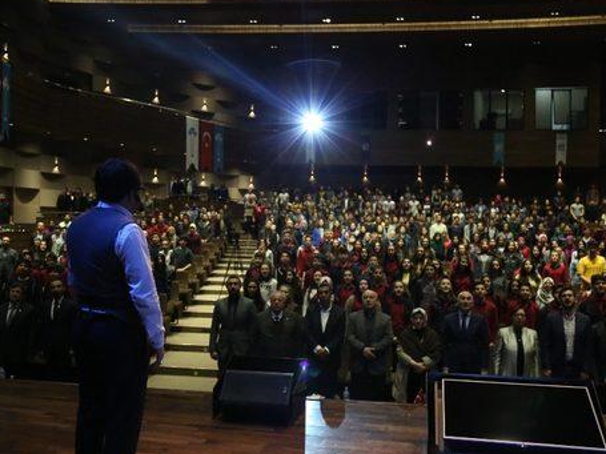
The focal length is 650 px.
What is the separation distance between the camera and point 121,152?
20.1 m

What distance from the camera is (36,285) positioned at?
7038mm

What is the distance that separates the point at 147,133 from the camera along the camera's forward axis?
19365 mm

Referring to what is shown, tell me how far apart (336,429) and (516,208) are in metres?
13.6

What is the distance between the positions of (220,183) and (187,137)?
10.9 ft

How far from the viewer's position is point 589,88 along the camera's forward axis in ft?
71.6

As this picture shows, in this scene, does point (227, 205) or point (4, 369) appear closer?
point (4, 369)

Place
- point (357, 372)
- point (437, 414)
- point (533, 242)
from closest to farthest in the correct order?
point (437, 414) < point (357, 372) < point (533, 242)

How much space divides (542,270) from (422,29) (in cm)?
1201

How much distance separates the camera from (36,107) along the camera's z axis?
52.3ft

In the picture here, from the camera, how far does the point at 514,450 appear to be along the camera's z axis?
9.50ft

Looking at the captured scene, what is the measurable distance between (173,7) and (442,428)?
16119mm

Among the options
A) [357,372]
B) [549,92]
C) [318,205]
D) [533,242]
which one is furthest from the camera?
[549,92]

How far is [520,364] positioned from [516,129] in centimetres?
1824

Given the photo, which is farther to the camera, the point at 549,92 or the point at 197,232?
the point at 549,92

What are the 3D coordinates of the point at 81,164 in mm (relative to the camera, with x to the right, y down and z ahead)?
(-6660, -1881, 19716)

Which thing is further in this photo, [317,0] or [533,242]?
[317,0]

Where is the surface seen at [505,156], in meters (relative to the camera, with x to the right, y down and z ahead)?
(6.82, -2.37, 21.94)

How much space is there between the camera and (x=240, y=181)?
2363cm

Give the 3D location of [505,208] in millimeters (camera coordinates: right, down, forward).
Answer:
(5052, -462, 16216)

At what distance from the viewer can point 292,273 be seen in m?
7.93

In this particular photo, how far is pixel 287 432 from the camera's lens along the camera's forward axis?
11.4 ft

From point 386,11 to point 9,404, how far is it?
50.9ft
